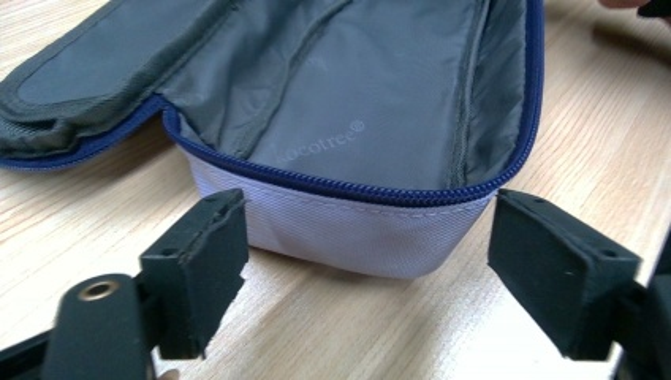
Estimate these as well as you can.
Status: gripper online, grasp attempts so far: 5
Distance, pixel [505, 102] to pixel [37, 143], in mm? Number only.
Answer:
175
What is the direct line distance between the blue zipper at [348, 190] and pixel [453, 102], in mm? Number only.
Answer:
109
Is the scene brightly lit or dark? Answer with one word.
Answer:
Bright
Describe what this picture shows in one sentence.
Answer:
An open, empty fabric case with a grey lining and a blue zipper sits on a light wood-grain surface, with two black gripper fingers in front of it.
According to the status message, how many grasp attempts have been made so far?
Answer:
5 grasp attempts
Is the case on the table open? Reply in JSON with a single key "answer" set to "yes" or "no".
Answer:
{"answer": "yes"}
